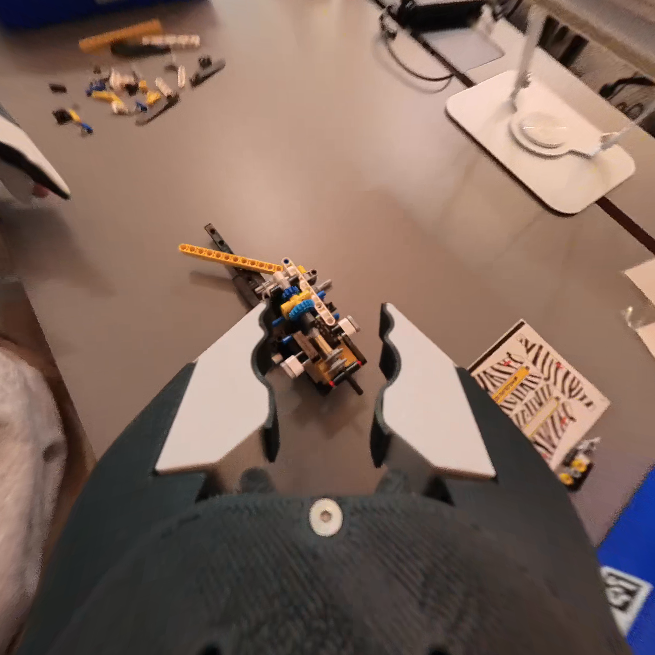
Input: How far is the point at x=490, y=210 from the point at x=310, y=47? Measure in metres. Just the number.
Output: 0.344
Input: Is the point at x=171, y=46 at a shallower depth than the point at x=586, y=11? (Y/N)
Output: N
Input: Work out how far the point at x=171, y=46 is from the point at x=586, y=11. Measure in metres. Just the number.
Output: 0.450
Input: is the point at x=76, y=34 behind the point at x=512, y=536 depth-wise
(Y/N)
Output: Y
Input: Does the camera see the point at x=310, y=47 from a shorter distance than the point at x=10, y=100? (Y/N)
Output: N
